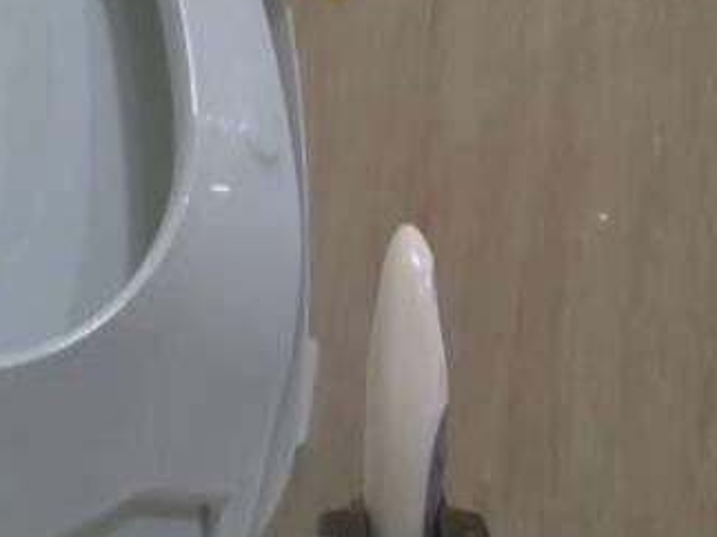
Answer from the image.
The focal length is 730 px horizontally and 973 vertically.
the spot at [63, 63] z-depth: 40.5 cm
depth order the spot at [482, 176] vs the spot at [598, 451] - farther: the spot at [482, 176]
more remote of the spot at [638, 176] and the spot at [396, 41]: the spot at [396, 41]
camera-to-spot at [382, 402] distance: 19.3 cm
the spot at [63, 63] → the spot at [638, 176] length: 48.1 cm
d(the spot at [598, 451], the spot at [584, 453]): 1.2 cm
